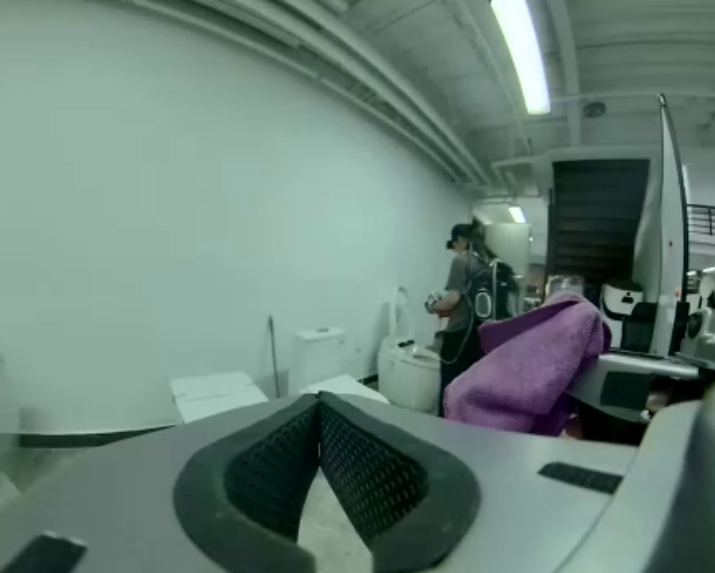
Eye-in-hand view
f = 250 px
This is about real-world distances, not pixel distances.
Measured point to point, pixel [398, 196] and pixel [138, 186] are 7.5 feet apart.
Pixel [364, 351] lies at a distance from pixel [375, 223] of about 4.0 feet.
The camera is separated from pixel [111, 67] by 2.1 feet.
In this image, the depth of pixel [364, 351] is roughly 8.1 feet.
The range from the camera to pixel [423, 52] is 5.2 feet.
Comparing pixel [110, 308] and pixel [398, 196], the more distant object is pixel [398, 196].
